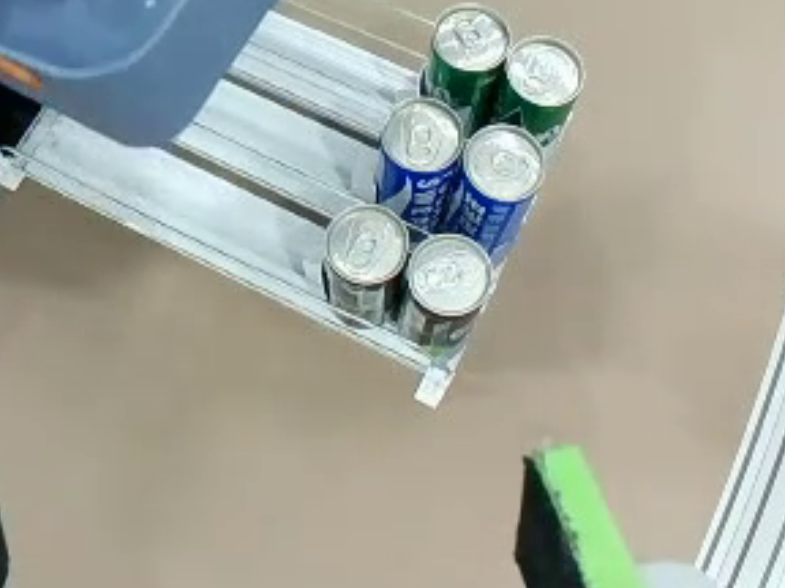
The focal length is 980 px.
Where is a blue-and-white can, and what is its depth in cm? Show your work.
Location: (505, 159)
Edge pixels: (462, 174), (529, 205)
Size in pixels = sqrt((529 - 462)^2 + (205 - 174)^2) = 74 px
True size: about 4.5 cm
Distance = focal length * true size / size in pixels = 980 * 4.5 / 74 = 59.6 cm
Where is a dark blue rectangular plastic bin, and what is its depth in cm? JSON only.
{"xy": [154, 58], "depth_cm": 45.8}
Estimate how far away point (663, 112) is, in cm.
74.6
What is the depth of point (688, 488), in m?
0.630
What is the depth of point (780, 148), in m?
0.727
